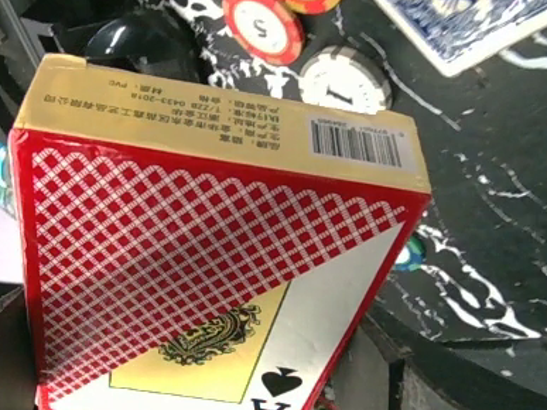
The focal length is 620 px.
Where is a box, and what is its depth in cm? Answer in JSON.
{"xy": [219, 204], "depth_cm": 9.5}
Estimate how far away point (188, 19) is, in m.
0.286
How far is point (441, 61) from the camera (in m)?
0.198
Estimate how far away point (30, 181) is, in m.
0.093
